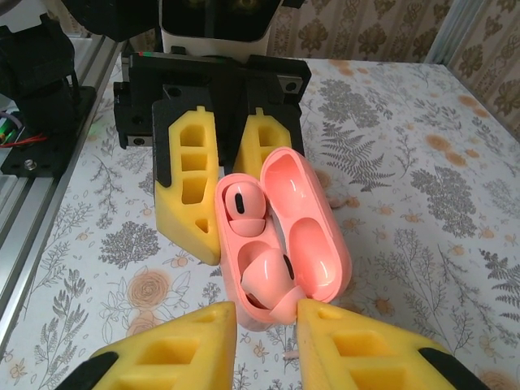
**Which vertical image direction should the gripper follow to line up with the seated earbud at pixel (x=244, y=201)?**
up

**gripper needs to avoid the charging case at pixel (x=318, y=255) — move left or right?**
left

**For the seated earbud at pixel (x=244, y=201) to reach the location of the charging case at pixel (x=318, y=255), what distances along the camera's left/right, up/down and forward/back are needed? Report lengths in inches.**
right by 1.0, then down by 0.7, then back by 0.4

